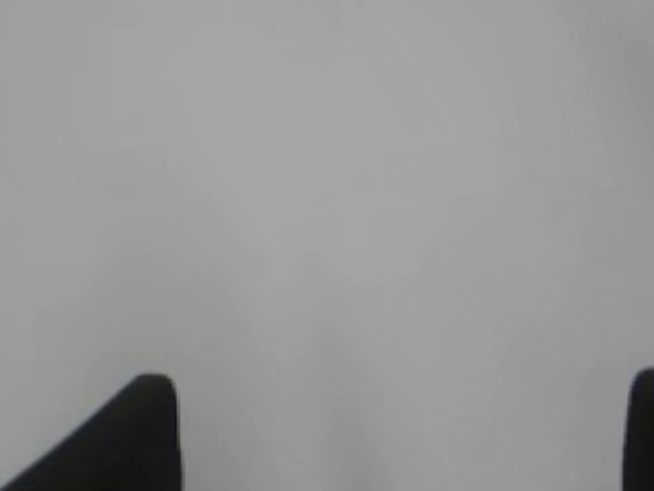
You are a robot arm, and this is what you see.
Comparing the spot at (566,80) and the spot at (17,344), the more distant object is the spot at (566,80).
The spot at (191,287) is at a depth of 17.1 inches.
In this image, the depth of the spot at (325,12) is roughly 22.7 inches.
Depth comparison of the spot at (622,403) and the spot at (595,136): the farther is the spot at (595,136).
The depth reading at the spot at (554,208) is 17.4 inches.
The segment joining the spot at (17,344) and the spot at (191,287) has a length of 3.4 inches.
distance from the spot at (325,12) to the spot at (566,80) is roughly 7.0 inches
